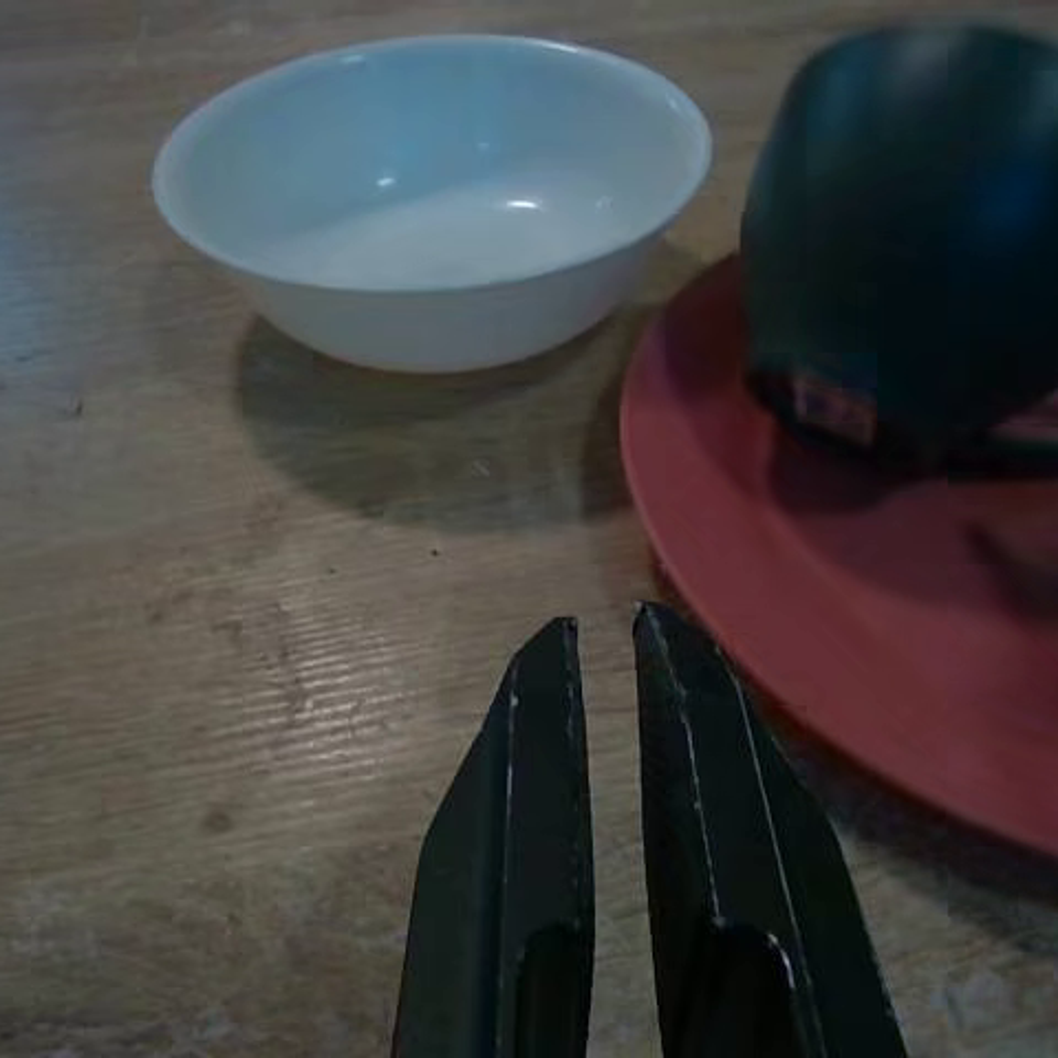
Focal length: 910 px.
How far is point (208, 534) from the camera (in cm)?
21.4
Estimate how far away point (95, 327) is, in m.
0.276
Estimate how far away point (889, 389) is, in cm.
18.4
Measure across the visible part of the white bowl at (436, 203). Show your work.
Physical size ≈ 13.2 cm
Opposite edges: (165, 218), (696, 189)
Size in pixels = √((696 - 165)² + (218 - 189)²) = 532 px
